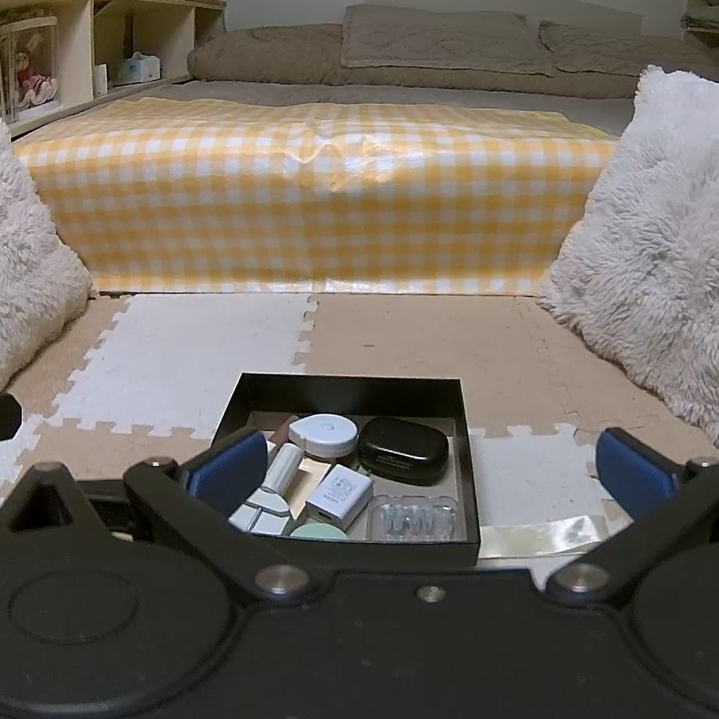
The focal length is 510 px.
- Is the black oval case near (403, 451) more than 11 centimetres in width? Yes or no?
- No
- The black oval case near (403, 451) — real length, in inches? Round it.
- 3 inches
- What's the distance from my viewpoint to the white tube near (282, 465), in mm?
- 372 millimetres
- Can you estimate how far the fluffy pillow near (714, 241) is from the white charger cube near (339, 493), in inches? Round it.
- 17 inches
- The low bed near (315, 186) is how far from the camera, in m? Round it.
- 0.62 metres
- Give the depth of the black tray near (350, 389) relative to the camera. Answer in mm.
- 446 millimetres
